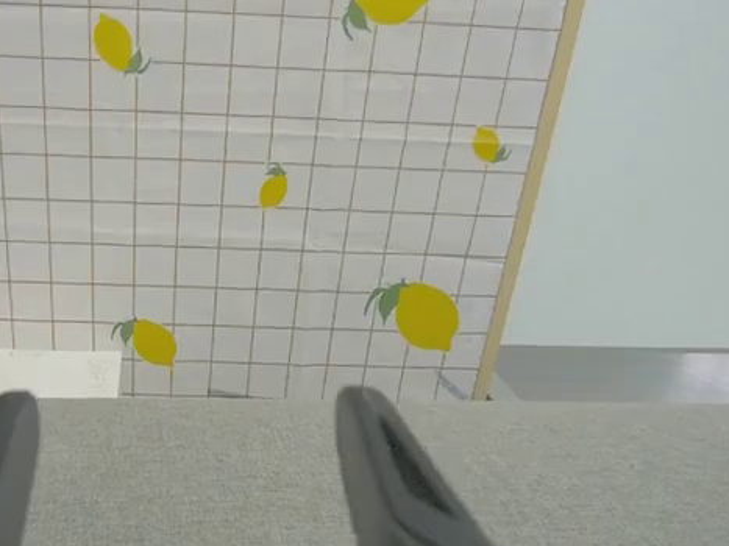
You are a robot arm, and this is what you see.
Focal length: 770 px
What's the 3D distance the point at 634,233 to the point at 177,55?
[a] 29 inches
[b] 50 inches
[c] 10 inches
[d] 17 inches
[a] 29 inches
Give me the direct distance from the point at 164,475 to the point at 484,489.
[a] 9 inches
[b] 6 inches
[b] 6 inches
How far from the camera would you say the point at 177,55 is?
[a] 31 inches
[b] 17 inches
[a] 31 inches
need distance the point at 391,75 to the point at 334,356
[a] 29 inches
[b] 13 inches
[b] 13 inches
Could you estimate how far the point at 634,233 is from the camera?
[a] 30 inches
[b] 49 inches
[b] 49 inches
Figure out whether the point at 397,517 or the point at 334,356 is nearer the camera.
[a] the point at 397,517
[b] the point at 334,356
[a] the point at 397,517
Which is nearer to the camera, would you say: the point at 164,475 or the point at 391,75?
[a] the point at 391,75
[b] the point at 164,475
[b] the point at 164,475
